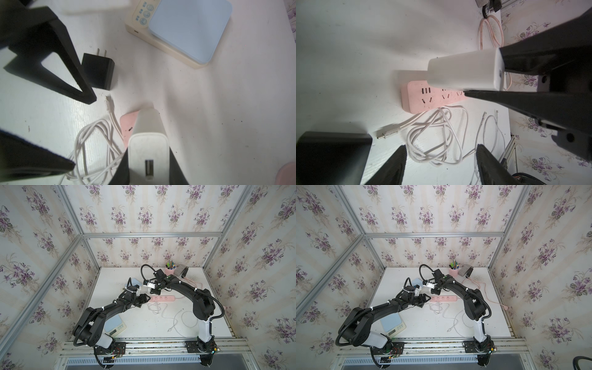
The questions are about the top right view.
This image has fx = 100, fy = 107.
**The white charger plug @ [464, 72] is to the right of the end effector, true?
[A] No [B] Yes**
B

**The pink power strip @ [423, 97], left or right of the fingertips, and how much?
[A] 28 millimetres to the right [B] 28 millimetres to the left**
B

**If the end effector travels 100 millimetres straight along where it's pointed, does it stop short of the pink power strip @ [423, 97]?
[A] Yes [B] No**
B

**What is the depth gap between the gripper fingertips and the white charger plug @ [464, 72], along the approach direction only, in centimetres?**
1.0 centimetres

